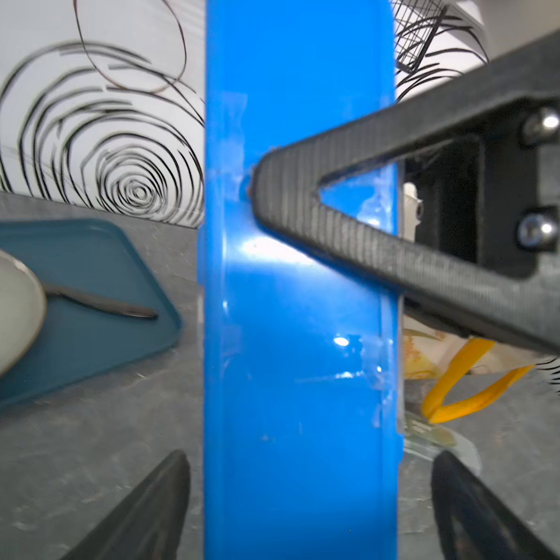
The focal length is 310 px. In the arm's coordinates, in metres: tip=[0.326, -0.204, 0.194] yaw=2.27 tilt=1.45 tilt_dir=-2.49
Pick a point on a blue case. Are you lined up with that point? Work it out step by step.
Blue case: at (298, 339)
Spot straight below the gripper: (313, 460)
Offset right in the image: about -0.020 m
Offset up in the image: about 0.005 m
Image right, in the arm's axes = (cos(yaw), sin(yaw)) = (cos(2.27), sin(2.27)) = (-0.644, 0.765)
Image up, in the arm's axes = (-sin(yaw), cos(yaw)) = (-0.765, -0.644)
Move = offset right * image right + offset up * image up = -0.020 * (-0.644, 0.765) + 0.005 * (-0.765, -0.644) = (0.009, -0.019) m
Target = tip + move = (0.326, -0.204) + (0.009, -0.019) = (0.335, -0.223) m
Length of the move = sqrt(0.009^2 + (-0.019)^2) = 0.021 m
Lined up (within 0.02 m)? 0.021 >= 0.02, so no
